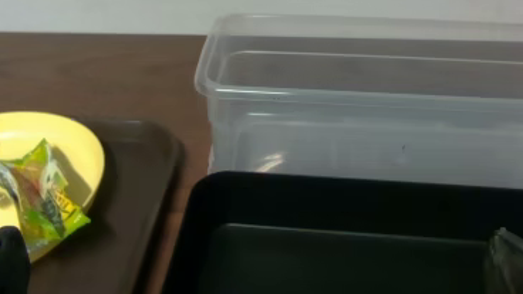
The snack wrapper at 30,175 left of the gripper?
yes
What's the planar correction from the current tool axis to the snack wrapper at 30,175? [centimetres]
16.5 centimetres left, 12.3 centimetres down
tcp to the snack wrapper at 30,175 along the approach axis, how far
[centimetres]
21.8 centimetres
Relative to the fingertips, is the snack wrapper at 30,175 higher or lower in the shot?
higher
